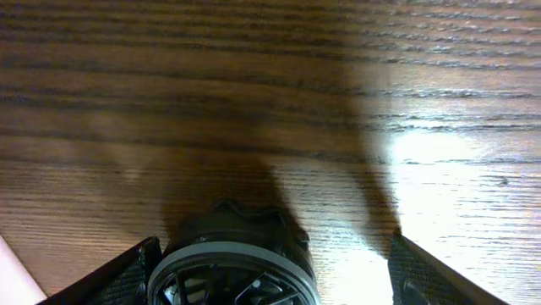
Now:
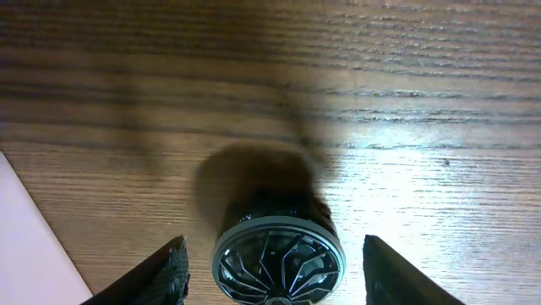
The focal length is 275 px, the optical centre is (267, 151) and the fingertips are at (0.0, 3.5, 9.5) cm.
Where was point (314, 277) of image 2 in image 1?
out of view
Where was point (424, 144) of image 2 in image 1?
[476, 158]
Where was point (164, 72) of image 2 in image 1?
[140, 68]
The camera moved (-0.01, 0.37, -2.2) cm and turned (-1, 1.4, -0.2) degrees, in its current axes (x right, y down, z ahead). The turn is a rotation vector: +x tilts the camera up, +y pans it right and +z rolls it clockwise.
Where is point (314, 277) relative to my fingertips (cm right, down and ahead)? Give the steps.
Same point in image 1: out of view, so can't triangulate
Estimated depth ≈ 10.3 cm
Right of the camera = (x - centre x) × depth / focal length = (314 - 267) × 10.3 / 275 = 1.8 cm
Down from the camera = (y - centre y) × depth / focal length = (277 - 151) × 10.3 / 275 = 4.7 cm
From the fingertips = (right, down, depth) - fingertips = (1.8, 4.7, 10.3) - (0.0, 3.5, 9.5) = (1.8, 1.2, 0.8) cm
Between the fingers? maybe
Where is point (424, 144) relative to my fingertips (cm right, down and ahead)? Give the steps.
Same point in image 1: (476, 158)
Lens distortion: small
Without the rotation = (476, 158) rotated by (1, -1.4, 0.2) degrees = (466, 154)
Parallax in x = 466 - 424 = 42 px
Pixels from centre = 466 - 267 = 199 px
Depth = (focal length × move right - pixels from centre × move ahead) / parallax = (275 × (-0.01) - 199 × (-2.2)) / 42 = (-2.75 - (-437.8)) / 42 = 435.05 / 42 = 10.4 cm
Right of the camera = (x - centre x) × depth / focal length = (424 - 267) × 10.4 / 275 = 5.9 cm
Down from the camera = (y - centre y) × depth / focal length = (144 - 151) × 10.4 / 275 = -0.3 cm
From the fingertips = (right, down, depth) - fingertips = (5.9, -0.3, 10.4) - (0.0, 3.5, 9.5) = (5.9, -3.8, 0.9) cm
Between the fingers? no
